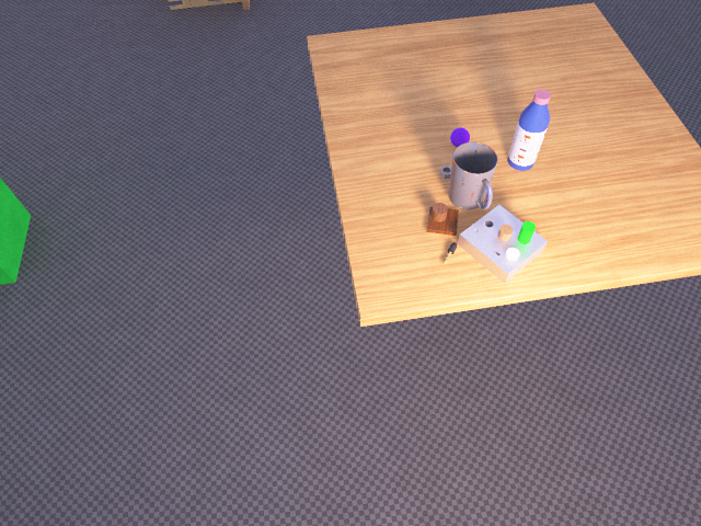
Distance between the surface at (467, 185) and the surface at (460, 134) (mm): 184
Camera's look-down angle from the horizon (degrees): 56
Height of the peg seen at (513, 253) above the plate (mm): 8
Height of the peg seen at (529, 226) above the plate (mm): 40
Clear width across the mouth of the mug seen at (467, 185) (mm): 83
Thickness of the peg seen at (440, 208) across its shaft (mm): 29
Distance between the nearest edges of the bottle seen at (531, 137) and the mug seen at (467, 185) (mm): 91
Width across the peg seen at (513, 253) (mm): 24
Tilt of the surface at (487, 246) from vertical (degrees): 89
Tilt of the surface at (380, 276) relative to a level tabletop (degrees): 0
